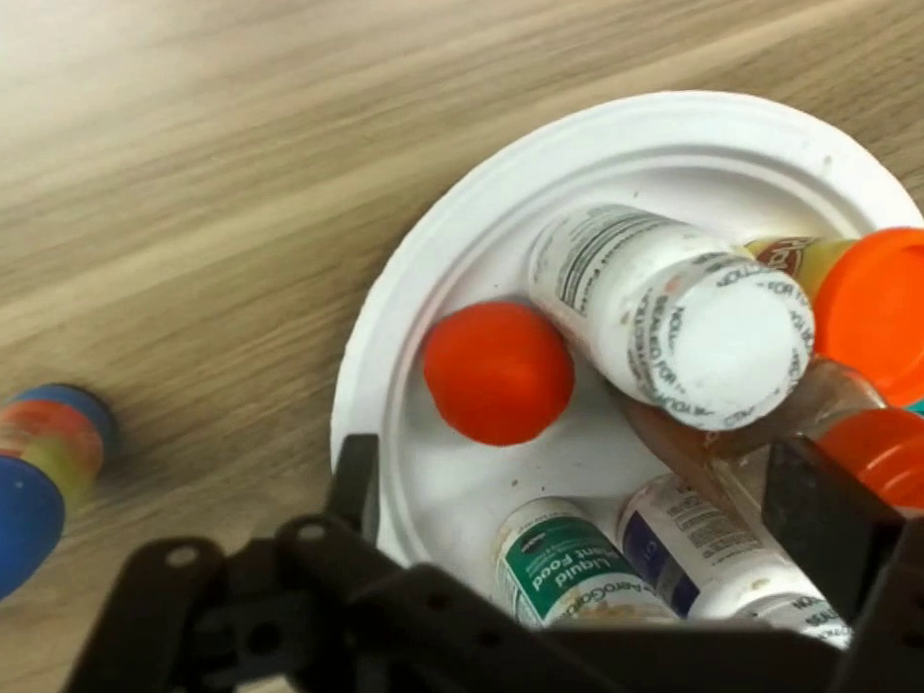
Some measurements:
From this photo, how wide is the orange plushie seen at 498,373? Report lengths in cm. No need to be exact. Around 4 centimetres.
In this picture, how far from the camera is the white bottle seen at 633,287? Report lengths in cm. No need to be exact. Around 17 centimetres.
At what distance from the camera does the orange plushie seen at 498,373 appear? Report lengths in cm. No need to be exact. Around 20 centimetres.
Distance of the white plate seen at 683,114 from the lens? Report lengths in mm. Around 208 millimetres.
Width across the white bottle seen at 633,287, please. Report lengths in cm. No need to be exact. Around 4 centimetres.
